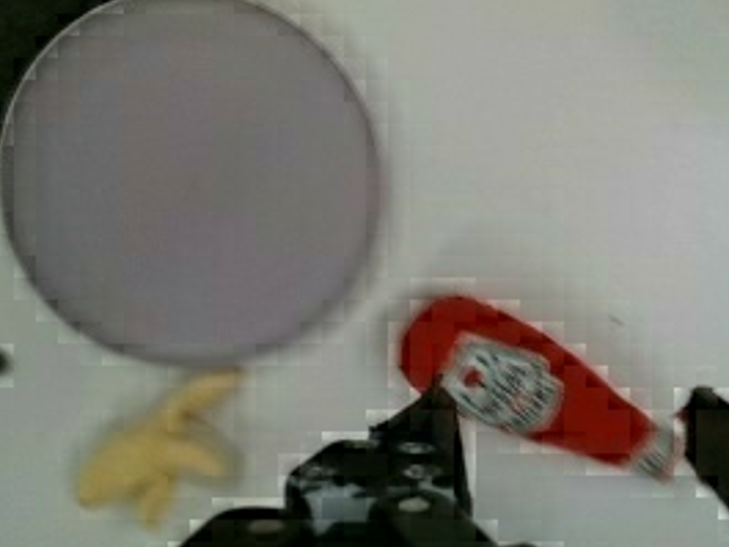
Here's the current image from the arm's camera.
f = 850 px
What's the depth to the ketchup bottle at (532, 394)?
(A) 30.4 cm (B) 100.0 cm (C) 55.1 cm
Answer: C
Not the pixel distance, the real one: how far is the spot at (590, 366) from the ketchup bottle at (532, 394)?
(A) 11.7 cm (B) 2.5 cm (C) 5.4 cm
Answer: C
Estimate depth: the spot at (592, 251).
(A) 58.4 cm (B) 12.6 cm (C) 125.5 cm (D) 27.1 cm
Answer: A
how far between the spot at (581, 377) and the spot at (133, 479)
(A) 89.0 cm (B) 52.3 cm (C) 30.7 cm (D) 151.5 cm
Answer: C
